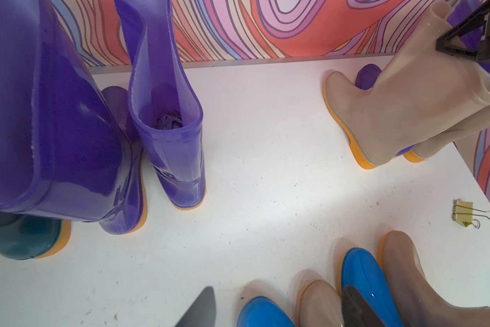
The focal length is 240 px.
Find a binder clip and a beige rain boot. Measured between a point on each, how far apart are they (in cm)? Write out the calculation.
Binder clip: at (464, 214), depth ~ 54.1 cm
Beige rain boot: at (431, 88), depth ~ 35.2 cm
Gap across the image ~ 29.0 cm
Depth gap = 54.1 - 35.2 = 18.9 cm
Distance = sqrt(gap across the image**2 + depth gap**2) = sqrt(29.0**2 + 18.9**2) = 34.6 cm
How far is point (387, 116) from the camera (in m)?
0.437
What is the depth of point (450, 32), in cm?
31.6
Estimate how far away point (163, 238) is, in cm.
37.7
